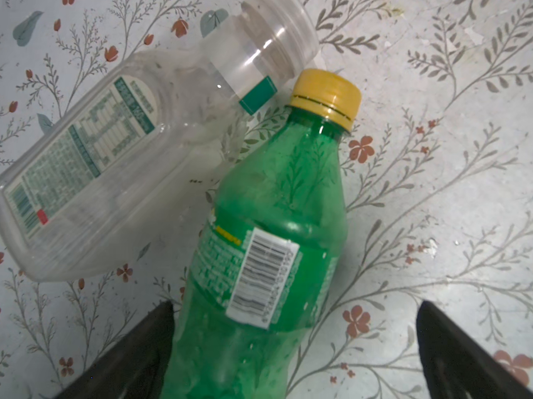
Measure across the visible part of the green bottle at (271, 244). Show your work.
Actual size ≈ 5.4 cm
Opposite edges: (206, 223), (335, 266)
Size in the image = √((335 − 206)² + (266 − 223)²) = 136 px
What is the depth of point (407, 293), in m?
0.136
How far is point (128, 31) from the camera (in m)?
0.178
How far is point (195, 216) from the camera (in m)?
0.165
